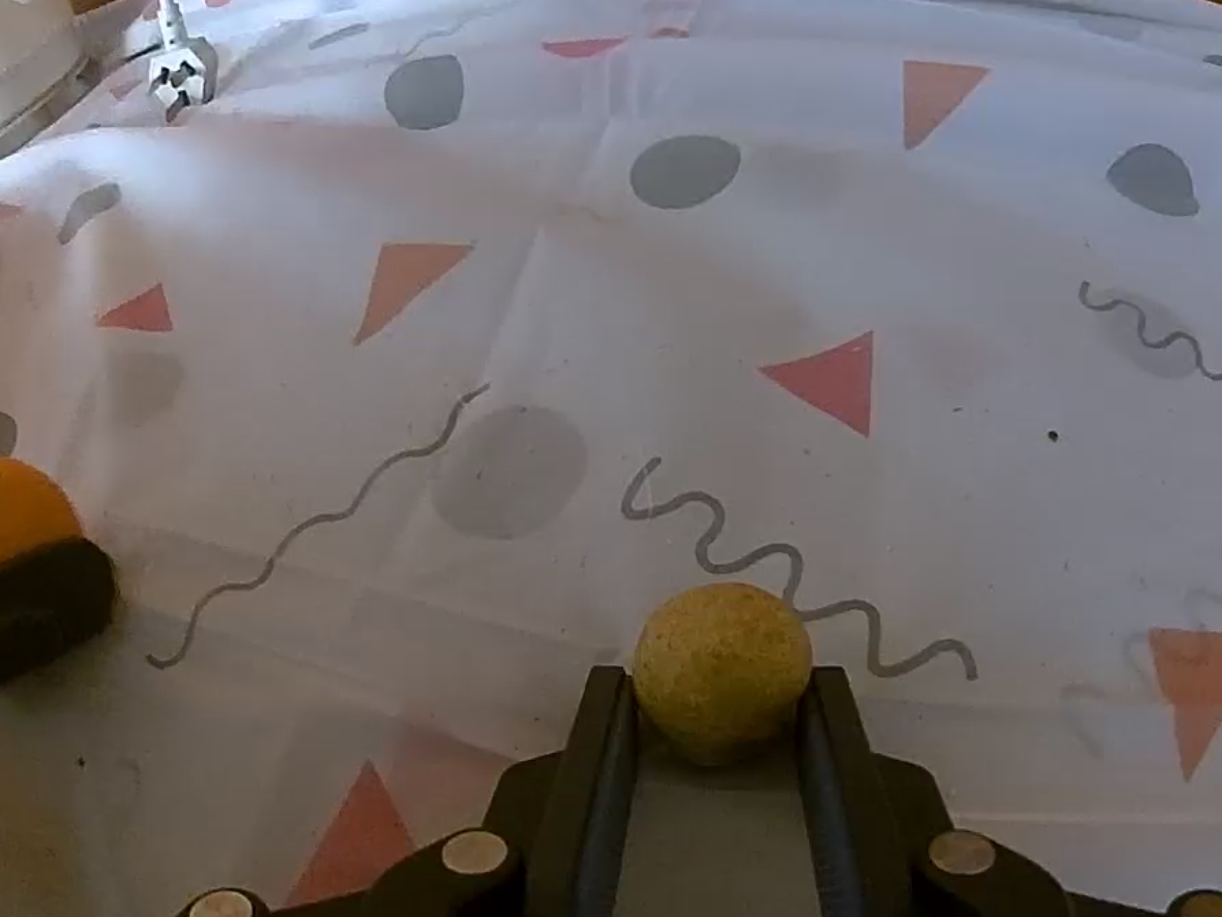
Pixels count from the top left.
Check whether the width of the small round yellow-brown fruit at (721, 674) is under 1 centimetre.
No

